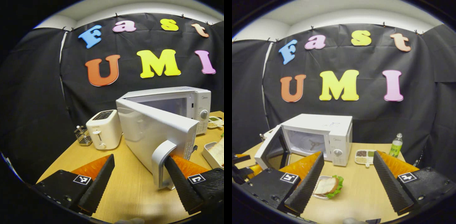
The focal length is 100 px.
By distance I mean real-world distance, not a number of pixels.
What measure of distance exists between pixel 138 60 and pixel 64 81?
673 millimetres

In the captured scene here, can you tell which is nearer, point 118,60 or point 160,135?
point 160,135

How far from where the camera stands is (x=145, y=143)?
0.205 meters

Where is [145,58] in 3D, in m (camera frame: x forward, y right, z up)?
(0.659, 0.236, 0.495)

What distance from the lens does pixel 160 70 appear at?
655 millimetres

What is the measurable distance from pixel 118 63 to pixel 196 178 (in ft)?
2.745

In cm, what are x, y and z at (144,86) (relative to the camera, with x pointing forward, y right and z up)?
(71.2, 24.1, 22.8)

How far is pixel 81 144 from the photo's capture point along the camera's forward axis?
1.719 ft

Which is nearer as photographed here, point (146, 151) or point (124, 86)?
point (146, 151)

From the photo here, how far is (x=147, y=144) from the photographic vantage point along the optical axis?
0.196 meters

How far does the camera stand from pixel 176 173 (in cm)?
7.1

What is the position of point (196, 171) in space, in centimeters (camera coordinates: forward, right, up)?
(5.8, 8.2, -7.5)

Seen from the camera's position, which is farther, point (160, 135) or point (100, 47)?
point (100, 47)

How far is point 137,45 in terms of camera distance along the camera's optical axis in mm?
644

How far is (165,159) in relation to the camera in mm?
110

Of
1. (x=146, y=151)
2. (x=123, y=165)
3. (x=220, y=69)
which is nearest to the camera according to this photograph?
(x=146, y=151)

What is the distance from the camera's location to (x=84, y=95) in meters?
0.811

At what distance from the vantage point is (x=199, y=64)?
512 mm

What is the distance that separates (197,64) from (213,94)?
1.115ft

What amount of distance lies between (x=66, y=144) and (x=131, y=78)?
2.766 ft

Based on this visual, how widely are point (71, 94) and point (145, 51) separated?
29.40 inches

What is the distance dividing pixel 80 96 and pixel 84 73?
8.80 inches

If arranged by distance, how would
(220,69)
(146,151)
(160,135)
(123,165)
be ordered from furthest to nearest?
(220,69) → (123,165) → (146,151) → (160,135)
